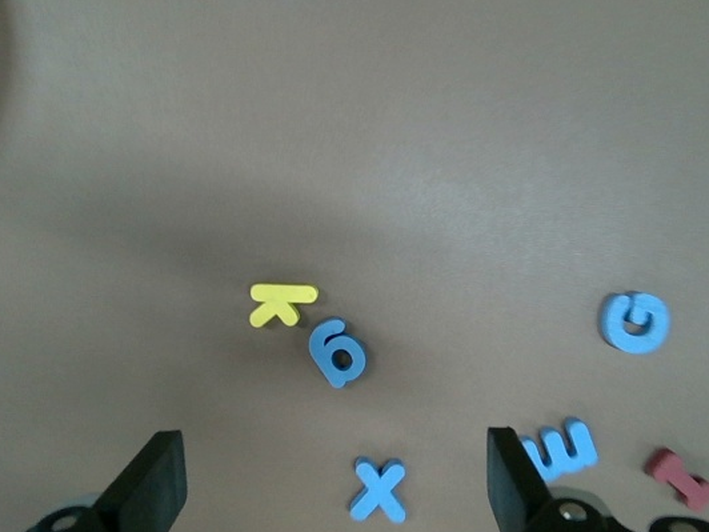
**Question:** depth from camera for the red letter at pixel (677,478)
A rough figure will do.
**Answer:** 26 cm

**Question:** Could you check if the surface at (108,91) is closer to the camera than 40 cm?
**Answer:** yes

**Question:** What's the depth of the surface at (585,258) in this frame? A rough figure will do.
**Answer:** 26 cm

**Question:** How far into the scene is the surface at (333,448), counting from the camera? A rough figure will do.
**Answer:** 28 cm

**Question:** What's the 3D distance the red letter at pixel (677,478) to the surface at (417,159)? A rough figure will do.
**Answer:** 21 cm

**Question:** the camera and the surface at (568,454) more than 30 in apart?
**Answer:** no

